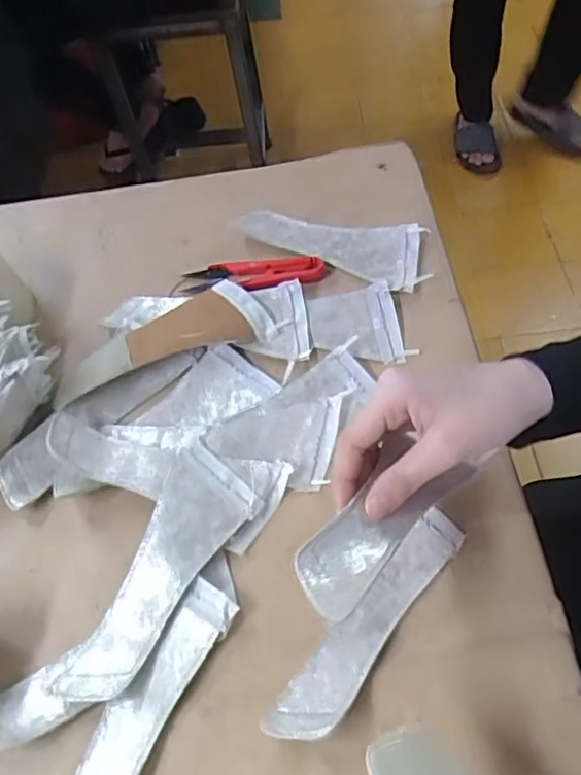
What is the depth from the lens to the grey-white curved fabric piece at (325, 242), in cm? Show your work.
Edge pixels: (235, 226), (421, 240)
True size across the line of sight: about 15.7 cm
Size in the image = sqrt((421 - 235)^2 + (240 - 226)^2) = 187 px
Focal length: about 650 px
Depth = focal length * true size / size in the image = 650 * 15.7 / 187 = 54.6 cm
